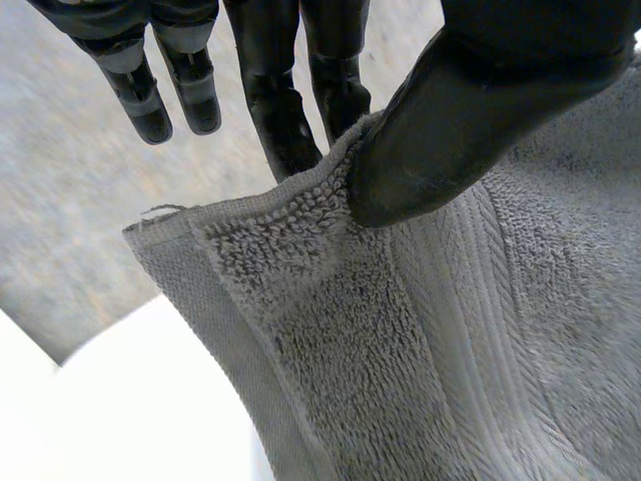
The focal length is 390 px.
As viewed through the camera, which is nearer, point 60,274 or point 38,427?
point 38,427

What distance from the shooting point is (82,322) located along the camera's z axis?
0.579 meters

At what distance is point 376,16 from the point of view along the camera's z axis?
64.3cm

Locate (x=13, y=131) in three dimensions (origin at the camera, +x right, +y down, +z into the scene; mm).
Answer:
(-397, -144, 502)

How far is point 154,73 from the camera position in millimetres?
544

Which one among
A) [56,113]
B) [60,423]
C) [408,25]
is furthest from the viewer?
[408,25]

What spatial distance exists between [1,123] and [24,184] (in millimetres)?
79

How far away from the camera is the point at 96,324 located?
0.586m

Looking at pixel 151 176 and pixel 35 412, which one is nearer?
pixel 35 412

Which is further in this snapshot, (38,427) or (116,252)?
(116,252)

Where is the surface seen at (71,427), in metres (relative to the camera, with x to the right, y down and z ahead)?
(-0.261, 0.192, 0.408)

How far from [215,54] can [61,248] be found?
35.3 centimetres

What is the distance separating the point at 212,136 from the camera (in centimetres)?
59.1

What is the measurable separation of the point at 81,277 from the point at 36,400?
0.169 meters

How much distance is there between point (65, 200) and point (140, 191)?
9.7 cm

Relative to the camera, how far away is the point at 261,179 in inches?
24.93

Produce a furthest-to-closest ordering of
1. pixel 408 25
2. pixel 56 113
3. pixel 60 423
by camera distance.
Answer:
pixel 408 25, pixel 56 113, pixel 60 423

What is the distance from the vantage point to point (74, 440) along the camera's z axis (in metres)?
0.386

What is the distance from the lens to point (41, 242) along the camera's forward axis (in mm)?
539

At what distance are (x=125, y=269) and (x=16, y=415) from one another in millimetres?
219

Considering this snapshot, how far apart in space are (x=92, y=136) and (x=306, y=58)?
1.099 feet

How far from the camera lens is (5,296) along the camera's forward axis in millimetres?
537

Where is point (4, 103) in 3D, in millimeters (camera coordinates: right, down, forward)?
(-400, -177, 492)
